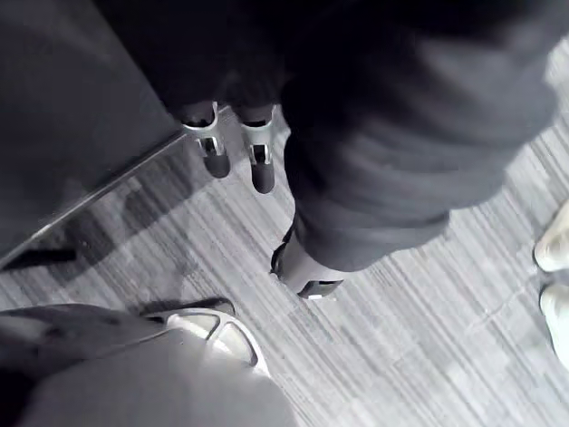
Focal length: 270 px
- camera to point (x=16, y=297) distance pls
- 50.2 cm.
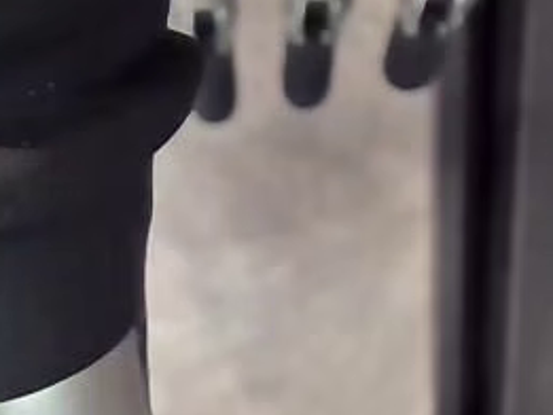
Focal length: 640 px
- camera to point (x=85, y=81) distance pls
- 5.6 cm.
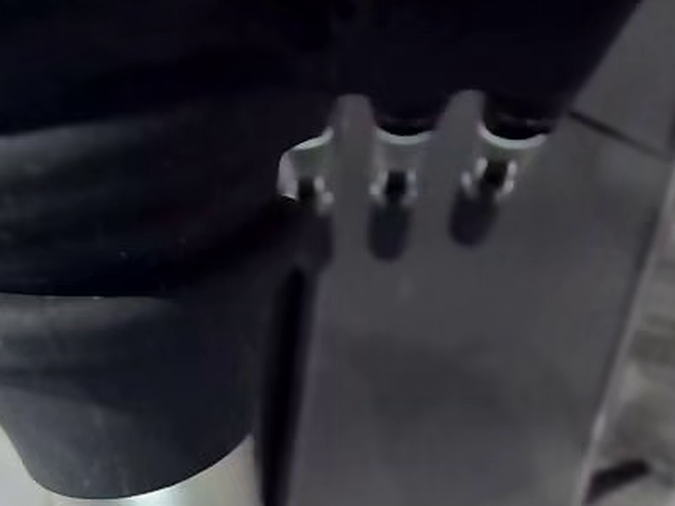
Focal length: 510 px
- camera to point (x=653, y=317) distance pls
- 58.0 cm.
